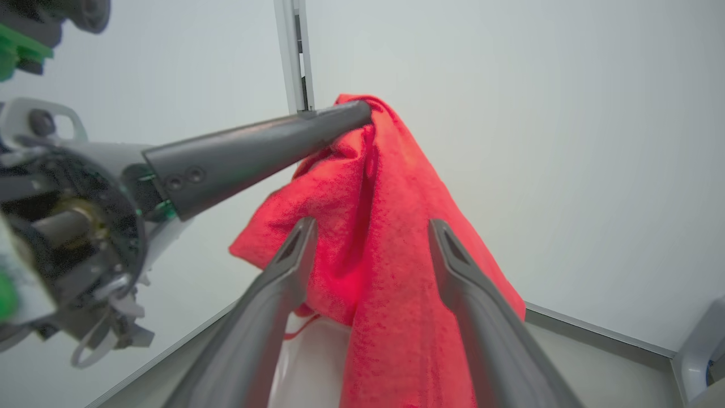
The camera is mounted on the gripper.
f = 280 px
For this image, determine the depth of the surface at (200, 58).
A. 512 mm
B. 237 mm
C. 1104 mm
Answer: A
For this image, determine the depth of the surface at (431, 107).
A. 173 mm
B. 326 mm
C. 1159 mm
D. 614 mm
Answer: D
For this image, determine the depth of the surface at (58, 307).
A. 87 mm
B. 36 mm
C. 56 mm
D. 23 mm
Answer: A
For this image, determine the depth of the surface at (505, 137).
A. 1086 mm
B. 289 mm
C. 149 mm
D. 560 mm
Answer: D
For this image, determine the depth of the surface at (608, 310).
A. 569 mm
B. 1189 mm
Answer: A
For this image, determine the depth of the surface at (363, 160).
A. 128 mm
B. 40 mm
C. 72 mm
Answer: A
